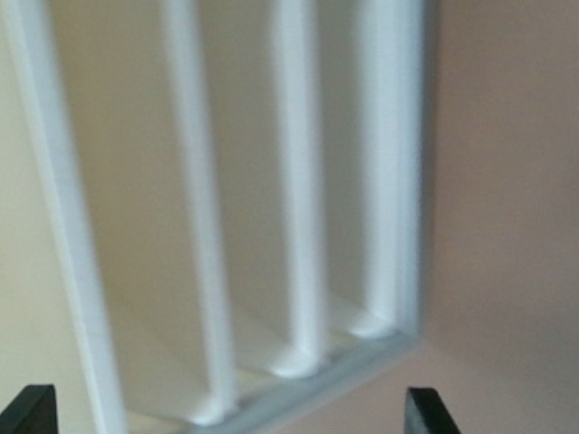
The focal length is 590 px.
Between the surface at x=150, y=20 and the surface at x=424, y=98, what's the distance?
=> 17.3 cm
At what distance from the camera does the surface at x=101, y=399 appear?
=> 27.6 cm
At what distance from the camera does the surface at x=556, y=212 appear?
=> 30.5 cm
How much further from the lens than the surface at x=273, y=19 is the surface at x=424, y=98?
=> 5.3 cm
